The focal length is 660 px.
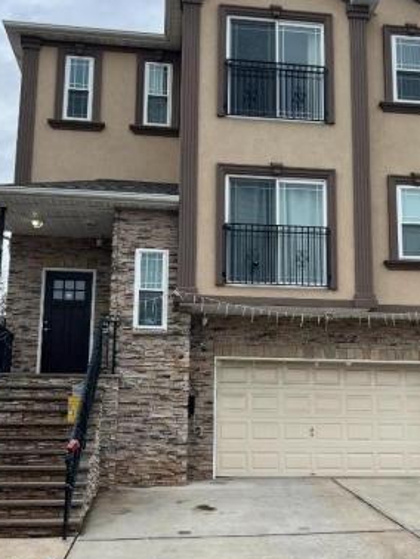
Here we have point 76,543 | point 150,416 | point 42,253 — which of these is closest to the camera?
point 76,543

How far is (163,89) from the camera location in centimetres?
1324

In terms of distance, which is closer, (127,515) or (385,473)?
(127,515)

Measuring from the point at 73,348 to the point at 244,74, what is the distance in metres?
5.77

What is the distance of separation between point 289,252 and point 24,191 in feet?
14.5

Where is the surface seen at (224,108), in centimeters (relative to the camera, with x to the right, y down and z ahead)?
(25, -294, 1151)

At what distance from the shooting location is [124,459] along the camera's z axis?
1020cm

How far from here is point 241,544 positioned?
22.1ft

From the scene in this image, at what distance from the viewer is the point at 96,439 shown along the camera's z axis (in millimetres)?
9274

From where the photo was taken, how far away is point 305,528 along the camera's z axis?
292 inches

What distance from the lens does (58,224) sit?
39.0 feet

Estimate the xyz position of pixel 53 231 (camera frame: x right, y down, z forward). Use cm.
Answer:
(-285, -87, 1225)

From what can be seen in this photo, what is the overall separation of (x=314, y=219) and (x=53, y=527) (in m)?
6.65

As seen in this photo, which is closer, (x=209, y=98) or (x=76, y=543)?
(x=76, y=543)

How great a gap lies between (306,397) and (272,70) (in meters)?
5.84

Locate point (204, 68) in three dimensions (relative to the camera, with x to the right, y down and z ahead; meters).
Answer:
(-0.08, -3.65, 11.62)

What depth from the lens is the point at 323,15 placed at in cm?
1215

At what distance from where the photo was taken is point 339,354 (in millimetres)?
11348

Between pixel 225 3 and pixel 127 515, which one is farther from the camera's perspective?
pixel 225 3

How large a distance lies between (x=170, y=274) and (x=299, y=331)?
2457mm

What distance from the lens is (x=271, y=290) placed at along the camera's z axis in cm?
1093

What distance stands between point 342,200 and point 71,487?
669cm

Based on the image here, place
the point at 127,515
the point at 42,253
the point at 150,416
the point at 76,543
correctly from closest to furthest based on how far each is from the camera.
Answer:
1. the point at 76,543
2. the point at 127,515
3. the point at 150,416
4. the point at 42,253
